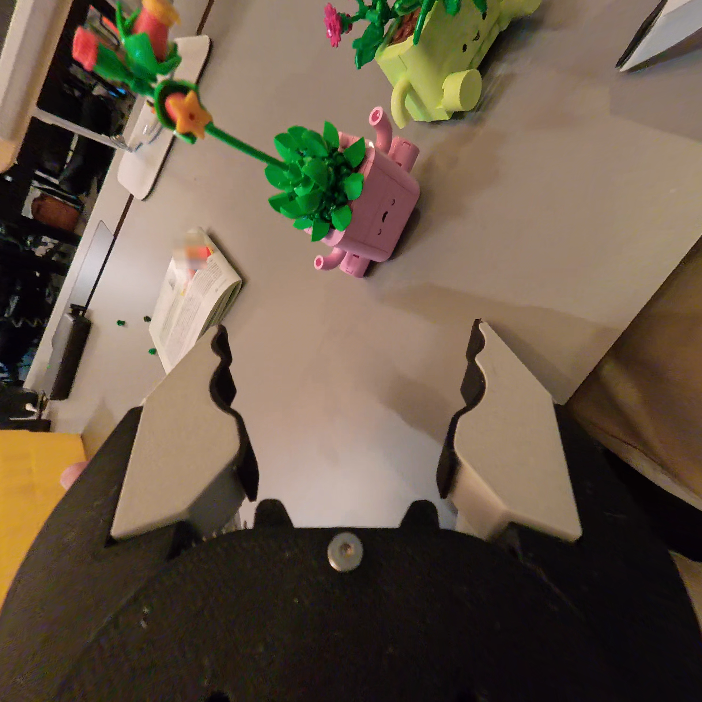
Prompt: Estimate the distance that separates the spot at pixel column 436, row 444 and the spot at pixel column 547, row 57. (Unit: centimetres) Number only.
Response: 20.3

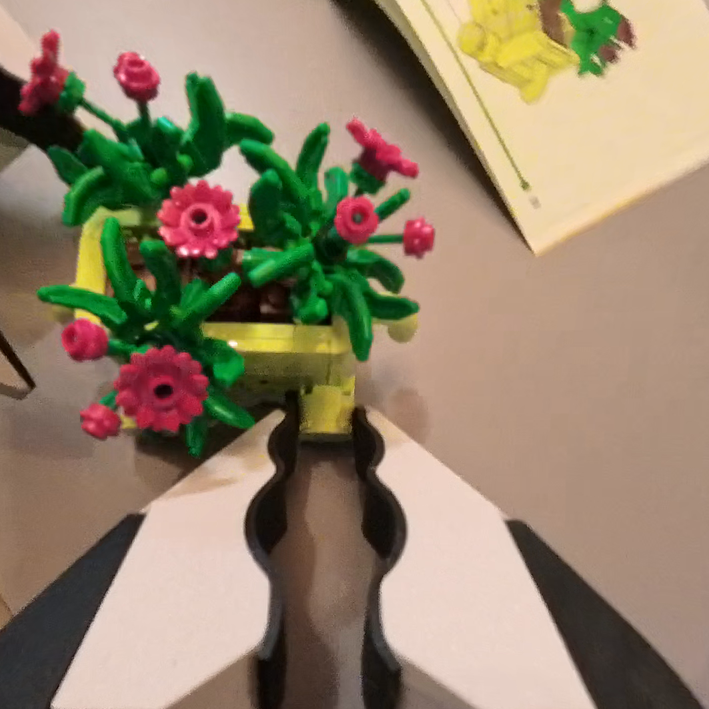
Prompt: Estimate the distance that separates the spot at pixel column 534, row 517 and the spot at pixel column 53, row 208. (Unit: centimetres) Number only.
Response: 17.7

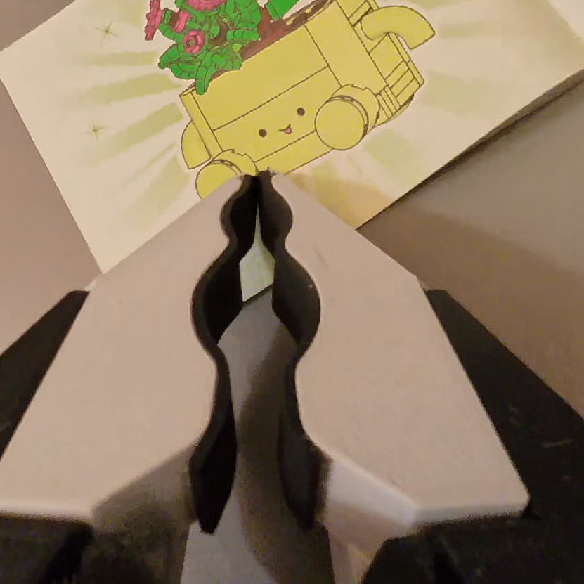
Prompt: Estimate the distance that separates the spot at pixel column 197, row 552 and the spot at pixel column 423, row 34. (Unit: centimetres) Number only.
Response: 14.4

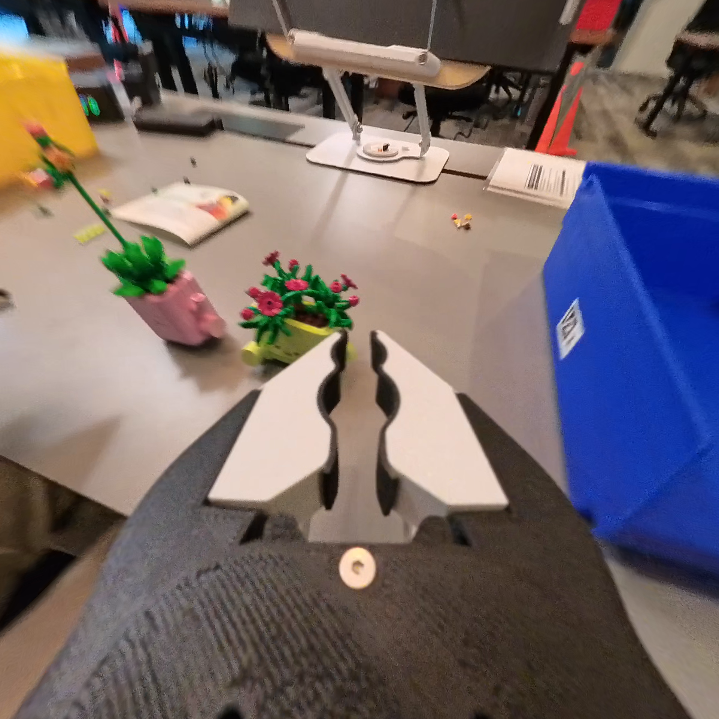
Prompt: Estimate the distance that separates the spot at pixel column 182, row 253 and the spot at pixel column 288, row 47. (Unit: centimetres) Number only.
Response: 33.4

